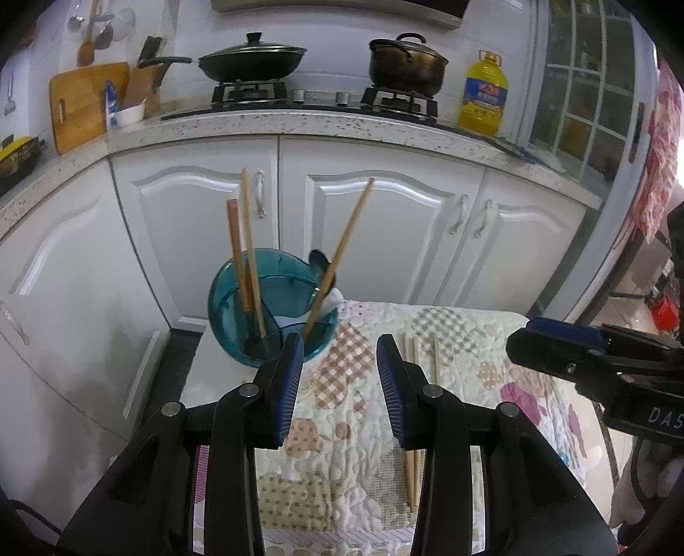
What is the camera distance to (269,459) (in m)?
0.225

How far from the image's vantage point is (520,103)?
749 millimetres

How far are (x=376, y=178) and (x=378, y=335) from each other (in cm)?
31.6

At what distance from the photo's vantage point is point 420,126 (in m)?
0.422

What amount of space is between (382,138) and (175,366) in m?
0.925

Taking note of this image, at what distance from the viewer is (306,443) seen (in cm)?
24.5

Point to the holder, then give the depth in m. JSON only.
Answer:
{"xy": [274, 312], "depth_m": 0.283}

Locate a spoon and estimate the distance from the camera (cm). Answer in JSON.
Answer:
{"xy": [319, 262], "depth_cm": 23.9}

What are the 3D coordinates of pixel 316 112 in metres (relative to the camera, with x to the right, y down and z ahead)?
(-0.040, -0.301, 0.406)

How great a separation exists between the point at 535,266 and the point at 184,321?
1.189 m

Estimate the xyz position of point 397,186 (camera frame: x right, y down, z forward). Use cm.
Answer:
(12.3, -19.5, 51.6)

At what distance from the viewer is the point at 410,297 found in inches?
28.99

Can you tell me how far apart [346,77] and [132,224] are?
87.3 centimetres

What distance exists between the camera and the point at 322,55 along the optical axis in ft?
2.319

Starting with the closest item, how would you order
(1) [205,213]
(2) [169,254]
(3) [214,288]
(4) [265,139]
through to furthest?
(3) [214,288] → (4) [265,139] → (1) [205,213] → (2) [169,254]

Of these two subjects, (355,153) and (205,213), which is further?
(205,213)

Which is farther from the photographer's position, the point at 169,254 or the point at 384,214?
the point at 169,254

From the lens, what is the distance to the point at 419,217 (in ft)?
1.847

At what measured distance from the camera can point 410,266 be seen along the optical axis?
2.156 ft
